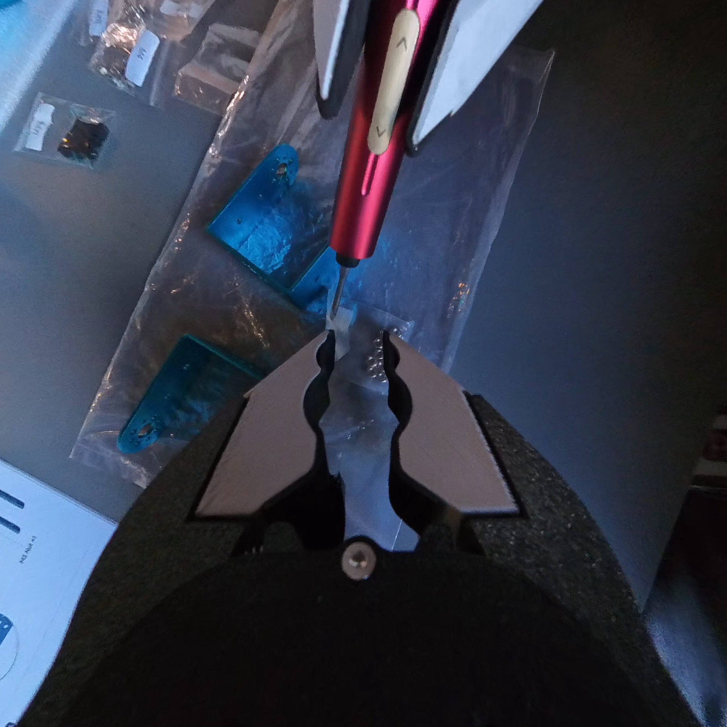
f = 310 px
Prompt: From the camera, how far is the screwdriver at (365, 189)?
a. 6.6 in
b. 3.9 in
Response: b.

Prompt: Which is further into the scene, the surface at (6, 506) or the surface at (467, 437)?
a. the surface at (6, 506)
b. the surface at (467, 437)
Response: a.

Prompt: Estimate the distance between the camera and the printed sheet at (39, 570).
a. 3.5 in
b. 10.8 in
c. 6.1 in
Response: c.

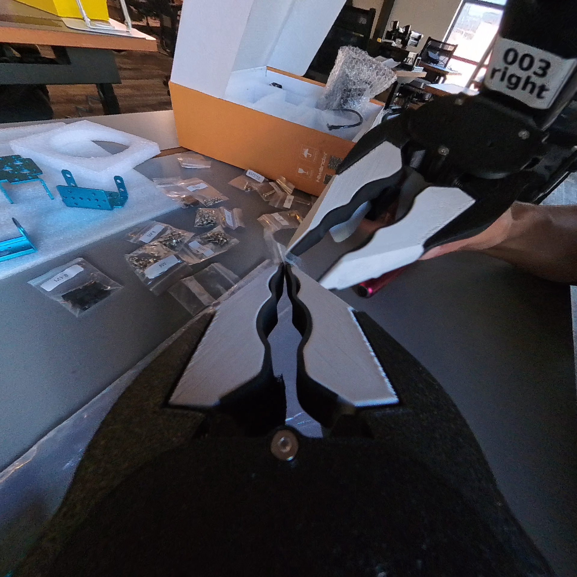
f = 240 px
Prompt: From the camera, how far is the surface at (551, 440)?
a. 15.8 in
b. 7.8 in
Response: b.

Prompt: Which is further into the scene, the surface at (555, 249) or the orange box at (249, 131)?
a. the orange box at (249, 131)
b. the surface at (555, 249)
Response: a.

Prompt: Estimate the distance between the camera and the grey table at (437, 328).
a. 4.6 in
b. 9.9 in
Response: b.

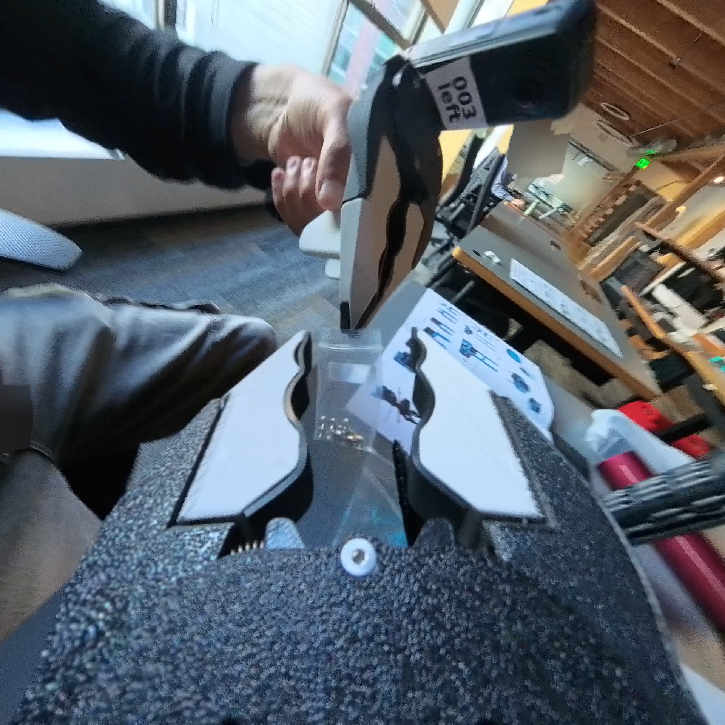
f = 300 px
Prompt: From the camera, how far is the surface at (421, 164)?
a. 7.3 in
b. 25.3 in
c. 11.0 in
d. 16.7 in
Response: a.

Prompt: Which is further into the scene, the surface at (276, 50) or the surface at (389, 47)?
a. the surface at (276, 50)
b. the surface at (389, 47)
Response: b.

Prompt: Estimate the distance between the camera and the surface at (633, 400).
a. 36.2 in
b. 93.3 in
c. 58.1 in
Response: b.

